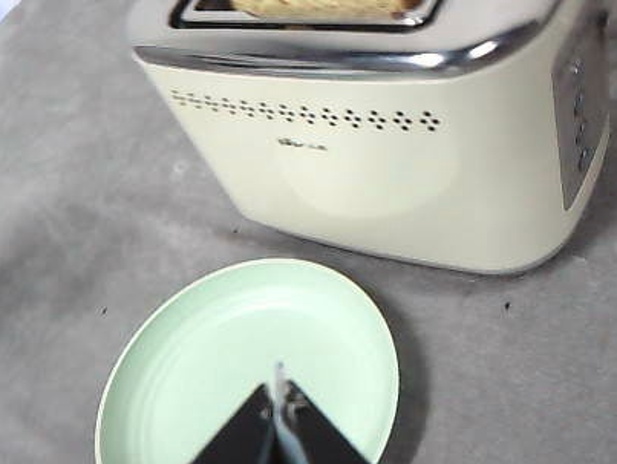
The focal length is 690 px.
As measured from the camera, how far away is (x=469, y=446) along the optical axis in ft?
1.22

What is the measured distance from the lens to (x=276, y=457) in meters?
0.11

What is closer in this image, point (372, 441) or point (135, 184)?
point (372, 441)

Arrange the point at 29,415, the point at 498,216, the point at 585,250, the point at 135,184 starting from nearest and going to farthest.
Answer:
the point at 498,216 → the point at 585,250 → the point at 29,415 → the point at 135,184

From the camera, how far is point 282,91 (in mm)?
352

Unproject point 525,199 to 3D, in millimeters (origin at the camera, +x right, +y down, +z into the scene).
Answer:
(112, -16, 365)

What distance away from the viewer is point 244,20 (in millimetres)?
365

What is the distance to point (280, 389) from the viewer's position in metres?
0.12

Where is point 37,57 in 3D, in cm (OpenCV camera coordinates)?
(-32.2, -20.7, 82.1)

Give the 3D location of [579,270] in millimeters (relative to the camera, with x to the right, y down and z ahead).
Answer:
(160, 23, 417)

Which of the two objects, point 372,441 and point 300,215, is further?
point 300,215

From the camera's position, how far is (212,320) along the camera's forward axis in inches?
18.82

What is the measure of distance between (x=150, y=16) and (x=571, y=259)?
286 mm

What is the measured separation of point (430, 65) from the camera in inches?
11.87

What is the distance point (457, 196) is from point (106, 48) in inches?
21.43

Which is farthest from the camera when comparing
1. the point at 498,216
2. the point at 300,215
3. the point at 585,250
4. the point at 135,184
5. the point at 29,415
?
the point at 135,184

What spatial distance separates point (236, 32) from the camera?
14.04 inches

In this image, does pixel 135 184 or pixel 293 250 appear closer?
pixel 293 250

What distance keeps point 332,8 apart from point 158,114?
1.134 ft

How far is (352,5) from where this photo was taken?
350 millimetres

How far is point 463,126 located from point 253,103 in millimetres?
113

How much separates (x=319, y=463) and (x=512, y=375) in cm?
31.7

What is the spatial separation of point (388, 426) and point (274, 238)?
0.632 ft
